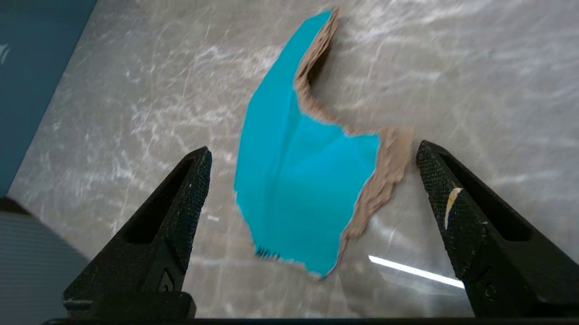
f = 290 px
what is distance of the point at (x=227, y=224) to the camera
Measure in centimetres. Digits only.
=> 17.7
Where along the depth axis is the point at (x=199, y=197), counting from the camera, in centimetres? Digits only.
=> 10.5
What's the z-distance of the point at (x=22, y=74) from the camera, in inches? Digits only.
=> 22.0
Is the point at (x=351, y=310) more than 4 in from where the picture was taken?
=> Yes
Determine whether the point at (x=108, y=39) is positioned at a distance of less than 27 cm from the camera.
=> No
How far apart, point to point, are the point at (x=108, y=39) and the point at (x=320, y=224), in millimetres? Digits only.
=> 494
